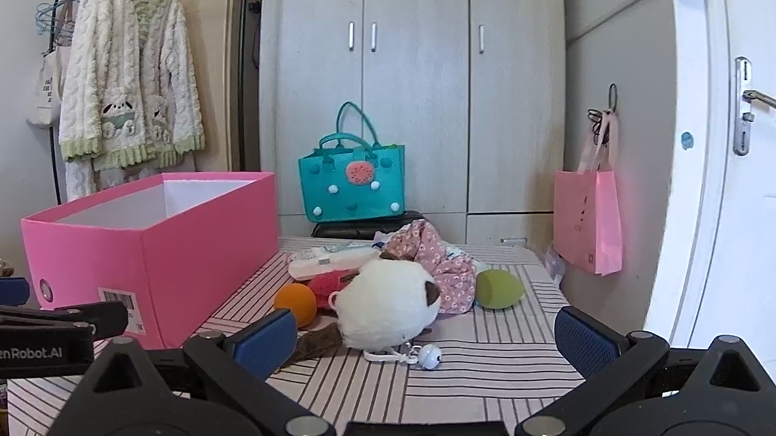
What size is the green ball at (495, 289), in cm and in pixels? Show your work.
Actual size ≈ 4.9 cm
Endpoints: (476, 289), (524, 289)
Size in the image = 524 - 476 = 48 px
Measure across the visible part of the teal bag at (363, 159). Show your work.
Actual size ≈ 30.5 cm
Endpoints: (298, 165), (404, 156)
Size in the image = sqrt((404 - 298)^2 + (165 - 156)^2) = 106 px
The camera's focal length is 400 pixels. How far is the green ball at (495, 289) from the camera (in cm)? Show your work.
Distance = focal length * actual size / size in the image = 400 * 4.9 / 48 = 40.8 cm
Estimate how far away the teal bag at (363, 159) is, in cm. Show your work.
Distance = focal length * actual size / size in the image = 400 * 30.5 / 106 = 115.1 cm
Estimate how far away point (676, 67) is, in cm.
66.5
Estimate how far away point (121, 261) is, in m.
0.25
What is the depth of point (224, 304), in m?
0.38
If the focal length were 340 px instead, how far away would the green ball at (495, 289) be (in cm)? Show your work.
Distance = focal length * actual size / size in the image = 340 * 4.9 / 48 = 34.7 cm
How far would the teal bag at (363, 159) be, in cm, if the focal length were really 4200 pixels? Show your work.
Distance = focal length * actual size / size in the image = 4200 * 30.5 / 106 = 1208.5 cm
